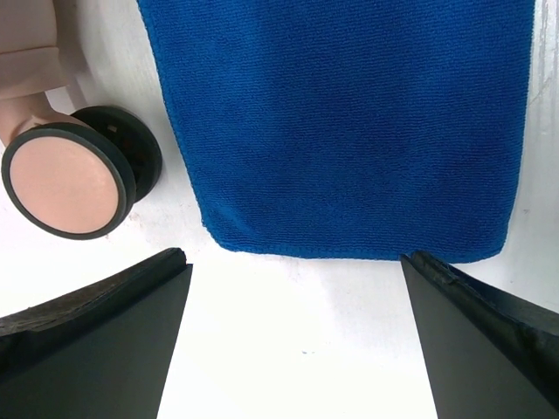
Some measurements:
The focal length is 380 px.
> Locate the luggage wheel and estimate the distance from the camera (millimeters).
(68, 179), 164mm
